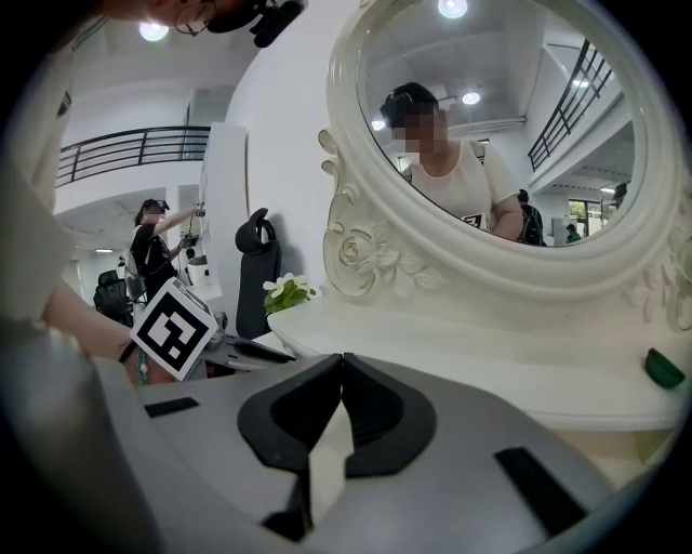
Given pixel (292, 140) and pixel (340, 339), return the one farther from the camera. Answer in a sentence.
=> I think pixel (292, 140).
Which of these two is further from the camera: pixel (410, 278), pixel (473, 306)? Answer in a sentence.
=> Pixel (410, 278) is deeper.
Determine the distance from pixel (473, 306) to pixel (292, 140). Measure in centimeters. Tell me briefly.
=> 72 cm or so.
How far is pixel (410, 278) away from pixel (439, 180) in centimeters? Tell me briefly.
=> Roughly 14 cm.
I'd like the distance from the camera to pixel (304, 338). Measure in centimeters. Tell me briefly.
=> Roughly 19 cm from the viewpoint.
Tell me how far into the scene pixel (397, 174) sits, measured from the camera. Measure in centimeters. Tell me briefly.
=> Roughly 19 cm from the viewpoint.
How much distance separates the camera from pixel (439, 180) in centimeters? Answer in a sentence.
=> That's 18 cm.
